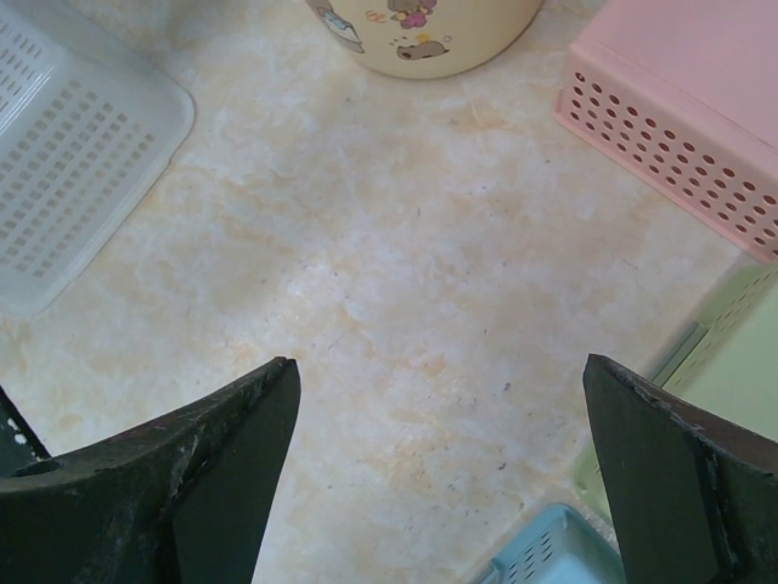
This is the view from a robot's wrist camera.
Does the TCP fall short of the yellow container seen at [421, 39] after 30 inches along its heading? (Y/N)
N
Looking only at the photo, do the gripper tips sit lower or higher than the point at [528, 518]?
higher
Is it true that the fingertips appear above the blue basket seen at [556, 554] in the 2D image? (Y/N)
Y
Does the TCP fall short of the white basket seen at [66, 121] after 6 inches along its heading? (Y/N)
Y
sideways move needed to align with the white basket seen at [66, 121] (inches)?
left 12.2 inches
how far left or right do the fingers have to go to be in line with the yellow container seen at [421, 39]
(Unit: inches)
left 0.8 inches
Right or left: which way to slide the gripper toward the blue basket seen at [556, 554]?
right
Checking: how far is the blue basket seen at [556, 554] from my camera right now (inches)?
about 11.6 inches
